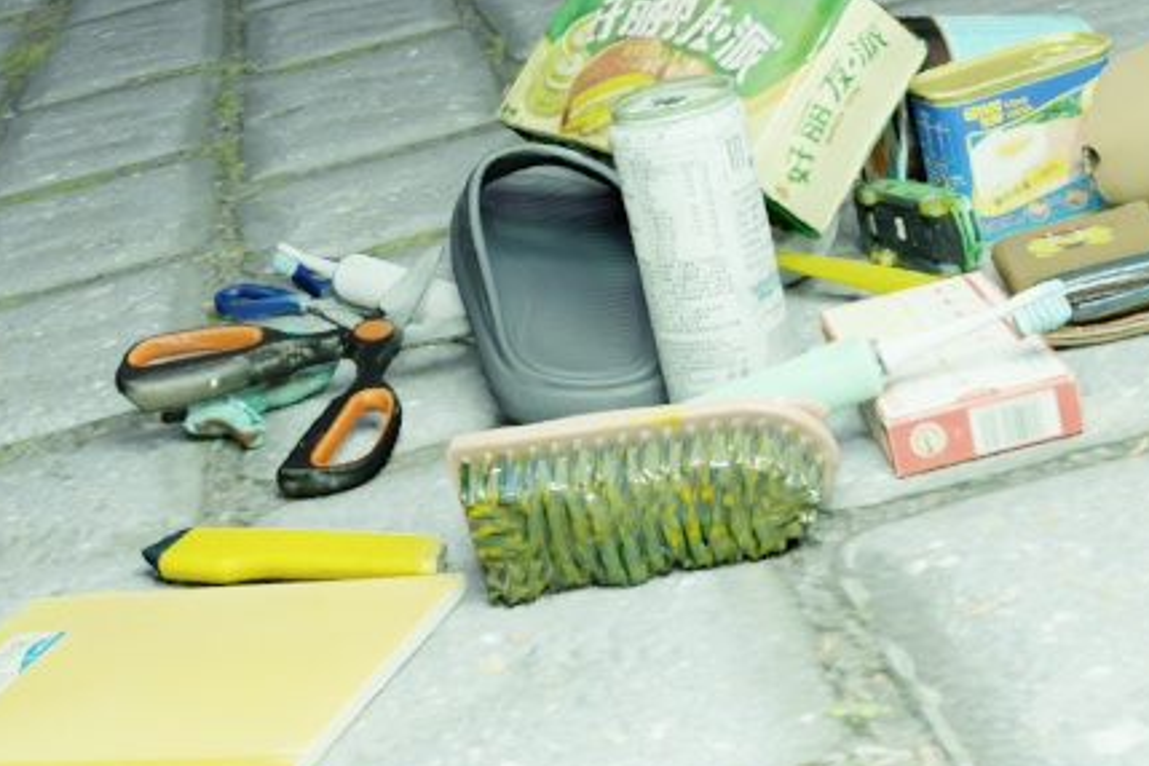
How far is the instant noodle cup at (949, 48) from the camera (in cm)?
130.0
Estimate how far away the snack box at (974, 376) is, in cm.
102.6
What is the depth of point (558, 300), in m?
1.129
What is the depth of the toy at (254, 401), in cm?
121.9
